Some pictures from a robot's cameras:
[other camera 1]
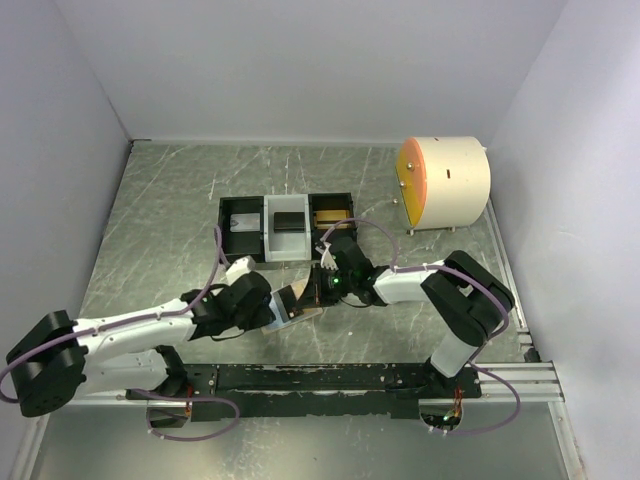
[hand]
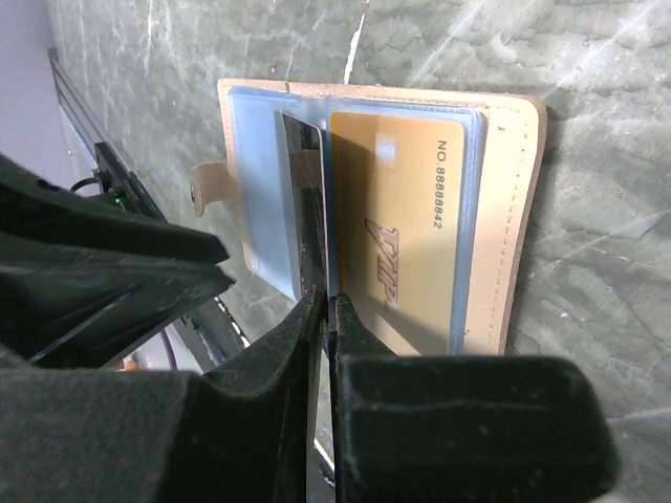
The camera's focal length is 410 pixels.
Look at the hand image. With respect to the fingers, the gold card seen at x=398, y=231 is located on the right.
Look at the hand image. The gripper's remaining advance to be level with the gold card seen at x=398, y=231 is 0.6 cm.
